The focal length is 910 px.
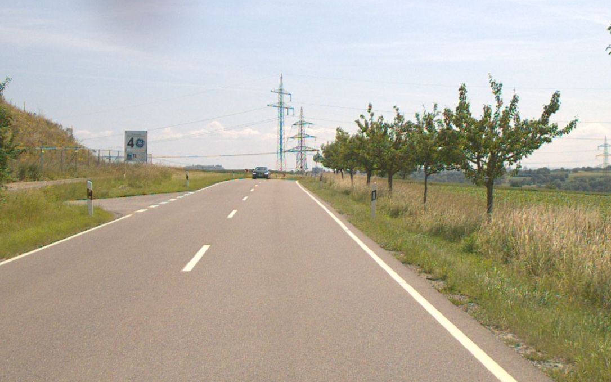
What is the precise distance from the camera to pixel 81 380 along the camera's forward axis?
648cm

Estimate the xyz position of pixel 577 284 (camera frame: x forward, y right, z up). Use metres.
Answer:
(13.24, 3.94, -1.28)

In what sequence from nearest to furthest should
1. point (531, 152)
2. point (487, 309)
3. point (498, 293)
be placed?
point (487, 309), point (498, 293), point (531, 152)

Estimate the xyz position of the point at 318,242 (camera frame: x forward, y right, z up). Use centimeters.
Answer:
(1812, 26, -98)

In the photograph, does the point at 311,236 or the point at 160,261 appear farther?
the point at 311,236

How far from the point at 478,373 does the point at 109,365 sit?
2771 mm

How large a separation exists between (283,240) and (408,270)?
4997mm

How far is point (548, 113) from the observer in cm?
2416

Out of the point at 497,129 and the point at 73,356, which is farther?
the point at 497,129

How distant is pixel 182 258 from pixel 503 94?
12116mm

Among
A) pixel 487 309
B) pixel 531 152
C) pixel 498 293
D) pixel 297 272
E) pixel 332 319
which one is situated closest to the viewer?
pixel 332 319

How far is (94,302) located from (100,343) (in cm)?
246

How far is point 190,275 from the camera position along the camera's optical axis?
40.8ft

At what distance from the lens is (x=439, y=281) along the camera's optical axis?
12799 mm

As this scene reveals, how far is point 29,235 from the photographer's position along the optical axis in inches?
726

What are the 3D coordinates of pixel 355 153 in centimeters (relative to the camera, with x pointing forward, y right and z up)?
(5390, 300, 214)

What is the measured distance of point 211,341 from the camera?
7.88 metres

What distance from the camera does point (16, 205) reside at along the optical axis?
948 inches

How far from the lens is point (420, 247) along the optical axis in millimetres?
16629

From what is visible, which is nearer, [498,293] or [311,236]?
[498,293]

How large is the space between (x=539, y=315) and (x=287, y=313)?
2574 mm

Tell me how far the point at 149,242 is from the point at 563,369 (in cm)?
1183

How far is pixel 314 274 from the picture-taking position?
12.9 meters
